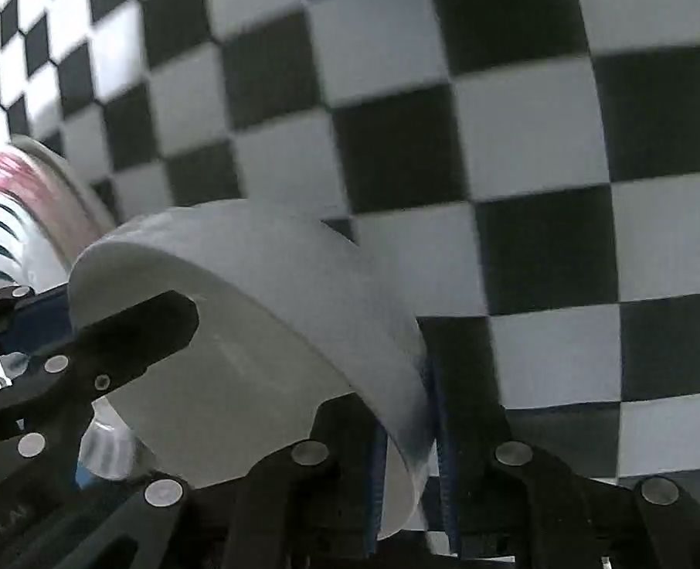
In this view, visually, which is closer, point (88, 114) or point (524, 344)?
point (524, 344)

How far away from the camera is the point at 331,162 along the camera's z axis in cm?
16.0

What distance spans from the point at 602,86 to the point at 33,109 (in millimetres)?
301

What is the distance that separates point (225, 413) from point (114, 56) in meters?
0.168

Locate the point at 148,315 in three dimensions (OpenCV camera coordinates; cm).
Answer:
(-5.4, 0.9, 11.9)

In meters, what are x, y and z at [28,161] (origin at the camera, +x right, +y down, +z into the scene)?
(-0.156, -0.053, 0.184)

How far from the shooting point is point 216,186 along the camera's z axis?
0.186 metres

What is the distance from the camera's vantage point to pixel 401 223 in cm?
15.7

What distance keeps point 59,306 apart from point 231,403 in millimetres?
70

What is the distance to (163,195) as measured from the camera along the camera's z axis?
7.96 inches

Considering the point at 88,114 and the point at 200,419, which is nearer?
the point at 200,419

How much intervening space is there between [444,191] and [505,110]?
3.2 centimetres

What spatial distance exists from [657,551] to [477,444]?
0.129 ft

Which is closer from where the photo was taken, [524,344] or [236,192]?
[524,344]

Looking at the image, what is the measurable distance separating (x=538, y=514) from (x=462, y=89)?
11.7 cm

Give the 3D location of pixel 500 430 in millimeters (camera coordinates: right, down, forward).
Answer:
(28, 29, 87)

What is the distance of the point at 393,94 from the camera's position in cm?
14.1

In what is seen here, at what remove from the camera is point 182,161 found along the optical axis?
19.0 cm

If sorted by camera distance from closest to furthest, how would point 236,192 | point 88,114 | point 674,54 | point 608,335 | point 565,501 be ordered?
point 565,501
point 674,54
point 608,335
point 236,192
point 88,114

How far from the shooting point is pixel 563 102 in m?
0.120

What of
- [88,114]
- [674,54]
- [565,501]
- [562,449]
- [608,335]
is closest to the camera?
[565,501]

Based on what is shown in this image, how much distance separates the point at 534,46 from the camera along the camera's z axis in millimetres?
117

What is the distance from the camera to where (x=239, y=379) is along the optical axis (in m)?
0.169
